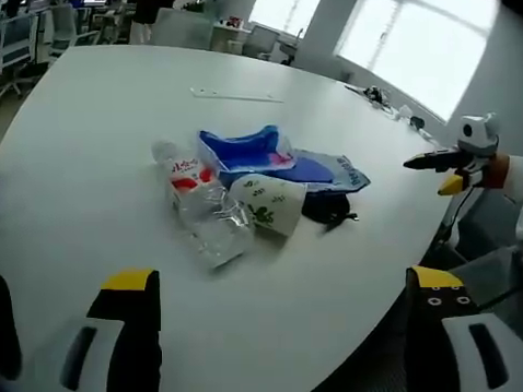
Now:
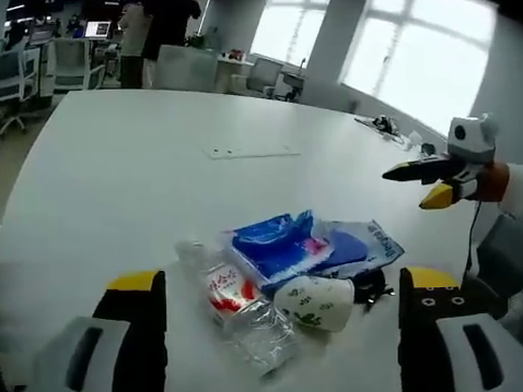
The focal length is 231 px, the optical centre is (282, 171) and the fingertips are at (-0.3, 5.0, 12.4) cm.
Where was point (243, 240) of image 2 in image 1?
[210, 136]
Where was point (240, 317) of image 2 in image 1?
[196, 200]
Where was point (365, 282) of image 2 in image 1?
[330, 208]
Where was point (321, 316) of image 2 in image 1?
[273, 210]
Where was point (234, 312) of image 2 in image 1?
[190, 190]
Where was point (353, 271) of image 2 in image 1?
[315, 188]
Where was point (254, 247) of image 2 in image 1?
[219, 144]
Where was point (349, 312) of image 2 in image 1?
[300, 208]
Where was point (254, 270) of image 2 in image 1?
[214, 157]
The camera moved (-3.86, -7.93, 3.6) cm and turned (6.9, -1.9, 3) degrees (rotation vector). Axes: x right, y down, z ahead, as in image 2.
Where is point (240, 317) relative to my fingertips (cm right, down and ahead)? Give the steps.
In image 1: (196, 200)
Lens distortion: too large to triangulate
Depth ≈ 17.7 cm
Right of the camera ≈ -3.9 cm
Down from the camera ≈ 13.2 cm
From the fingertips = (right, down, depth) − fingertips = (-3.9, 13.2, 17.7) − (-0.3, 5.0, 12.4) = (-3.6, 8.2, 5.3) cm
Is that point where the fingertips would close? no
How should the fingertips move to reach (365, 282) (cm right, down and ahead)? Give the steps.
In image 1: (330, 208)
Lens distortion: too large to triangulate
Depth ≈ 30.3 cm
Right of the camera ≈ 12.5 cm
Down from the camera ≈ 16.6 cm
From the fingertips = (right, down, depth) − fingertips = (12.5, 16.6, 30.3) − (-0.3, 5.0, 12.4) = (12.8, 11.6, 17.9) cm
Is that point where the fingertips would close? no
